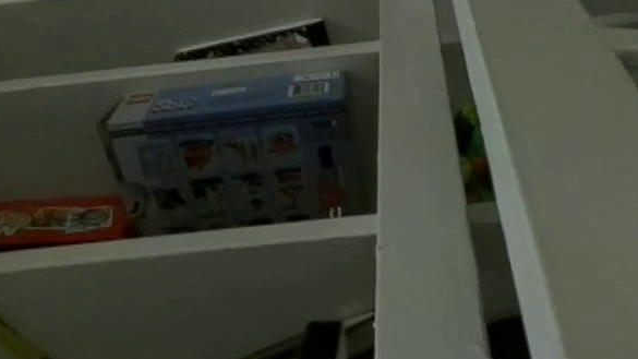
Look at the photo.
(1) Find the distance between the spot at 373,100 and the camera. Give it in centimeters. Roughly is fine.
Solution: 68 cm
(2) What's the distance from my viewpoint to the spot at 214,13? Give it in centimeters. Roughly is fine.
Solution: 99 cm
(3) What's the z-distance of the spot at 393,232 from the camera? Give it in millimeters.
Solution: 373 mm
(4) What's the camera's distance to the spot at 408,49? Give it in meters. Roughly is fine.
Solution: 0.59 m
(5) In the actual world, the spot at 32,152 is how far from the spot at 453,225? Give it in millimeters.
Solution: 499 mm
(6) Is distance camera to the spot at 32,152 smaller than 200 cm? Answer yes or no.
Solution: Yes
